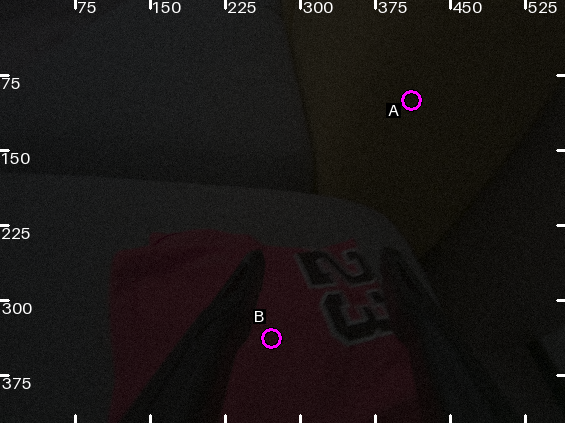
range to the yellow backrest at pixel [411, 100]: 38.0 cm.
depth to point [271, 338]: 19.6 cm.
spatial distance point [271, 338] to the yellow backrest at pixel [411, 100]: 35.0 cm.
